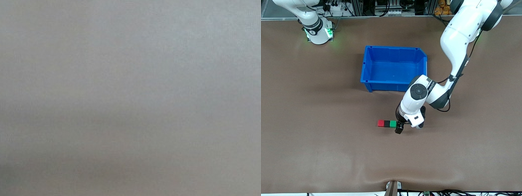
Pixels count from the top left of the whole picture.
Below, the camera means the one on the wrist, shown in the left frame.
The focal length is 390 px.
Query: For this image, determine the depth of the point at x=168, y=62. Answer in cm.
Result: around 65.5 cm
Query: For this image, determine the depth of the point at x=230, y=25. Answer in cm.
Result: around 63.9 cm
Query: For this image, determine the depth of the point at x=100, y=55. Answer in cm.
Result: around 66.5 cm
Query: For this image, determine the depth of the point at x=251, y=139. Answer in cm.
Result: around 65.4 cm
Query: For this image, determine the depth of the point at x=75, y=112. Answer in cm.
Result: around 67.9 cm
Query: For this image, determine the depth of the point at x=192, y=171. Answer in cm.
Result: around 67.0 cm
